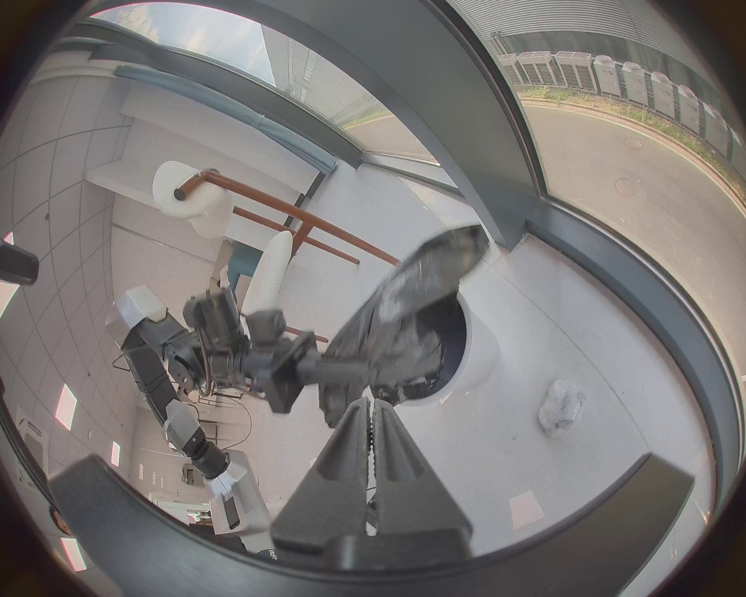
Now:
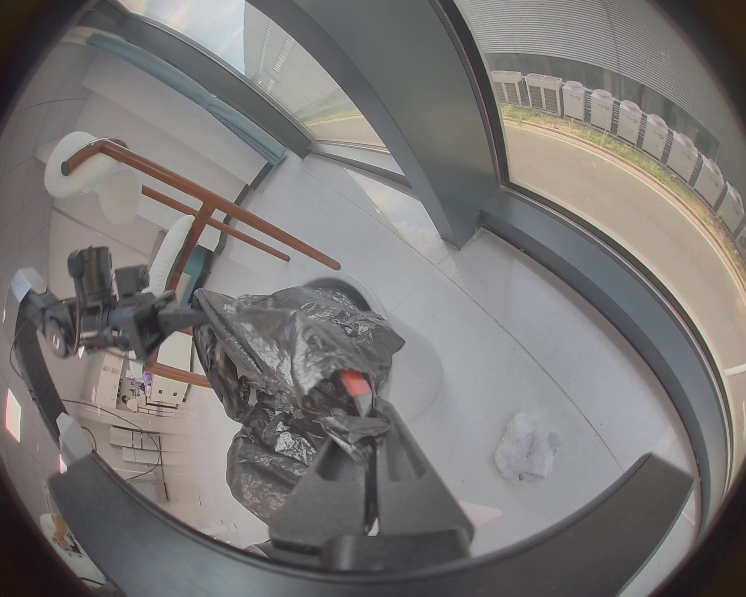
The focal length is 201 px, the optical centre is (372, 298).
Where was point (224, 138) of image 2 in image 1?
[276, 153]
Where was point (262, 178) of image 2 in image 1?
[316, 188]
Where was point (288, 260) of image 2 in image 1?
[358, 263]
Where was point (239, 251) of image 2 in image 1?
[306, 256]
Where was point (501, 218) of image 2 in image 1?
[541, 225]
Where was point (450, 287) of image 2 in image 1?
[503, 282]
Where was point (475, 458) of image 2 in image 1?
[523, 418]
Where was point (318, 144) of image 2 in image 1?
[369, 154]
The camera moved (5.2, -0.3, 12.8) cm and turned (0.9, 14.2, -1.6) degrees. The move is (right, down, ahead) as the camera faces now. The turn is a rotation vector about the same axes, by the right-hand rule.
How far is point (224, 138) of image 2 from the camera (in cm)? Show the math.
Same point in image 1: (276, 153)
Lens distortion: too large to triangulate
Depth ≈ 141.1 cm
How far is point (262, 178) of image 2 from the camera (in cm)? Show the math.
Same point in image 1: (316, 188)
Lens distortion: too large to triangulate
Depth ≈ 193.7 cm
